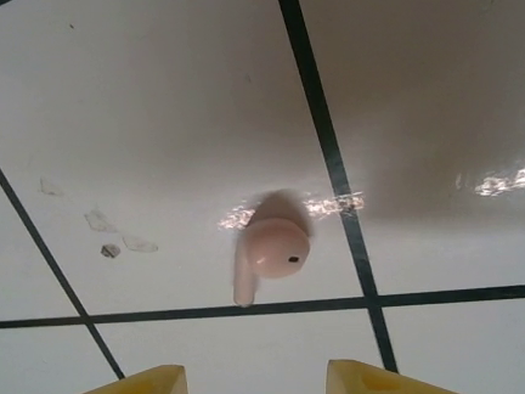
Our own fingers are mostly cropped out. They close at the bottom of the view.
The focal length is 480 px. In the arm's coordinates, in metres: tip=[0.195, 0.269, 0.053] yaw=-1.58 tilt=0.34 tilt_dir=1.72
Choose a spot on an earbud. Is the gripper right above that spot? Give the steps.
Earbud: at (274, 248)
Spot straight below the gripper: (305, 265)
Error right in the image ≈ -0.006 m
Error up in the image ≈ 0.011 m
Image right, in the arm's axes = (cos(yaw), sin(yaw)) = (cos(-1.58), sin(-1.58)) = (-0.009, -1.000)
Image up, in the arm's axes = (-sin(yaw), cos(yaw)) = (1.000, -0.009)
Move = error right * image right + error up * image up = -0.006 * (-0.009, -1.000) + 0.011 * (1.000, -0.009) = (0.011, 0.006) m
Goal = tip + move = (0.195, 0.269) + (0.011, 0.006) = (0.206, 0.275) m
Distance to move = sqrt(0.011^2 + 0.006^2) = 0.013 m
Lined up (within 0.02 m)? 0.013 < 0.02, so yes
